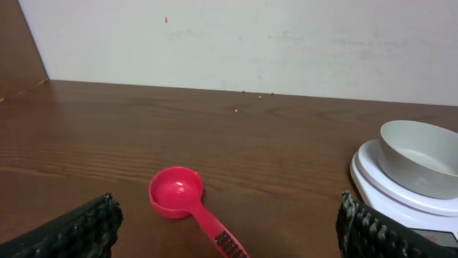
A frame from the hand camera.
Operator: If the gripper must move away from the red scoop near x=175, y=185, should it shift right or left in this view?
Robot: right
Operator: When packing items in order from the camera's right side to its left side, would the gripper be packed before the red scoop near x=175, y=185?
Robot: yes
Operator: Someone sees this photo directly on a screen. Which half, left or right, should they look at to find the part of the white scale near x=426, y=214?
Robot: right
Operator: Would shoving the white scale near x=426, y=214 rightward bring it closer to the middle of the picture?
Robot: no
